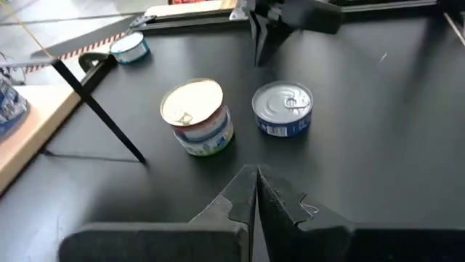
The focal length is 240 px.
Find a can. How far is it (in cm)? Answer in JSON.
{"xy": [283, 98], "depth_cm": 33.8}
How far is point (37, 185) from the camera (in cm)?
37.0
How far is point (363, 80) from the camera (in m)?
0.378
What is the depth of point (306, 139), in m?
0.328
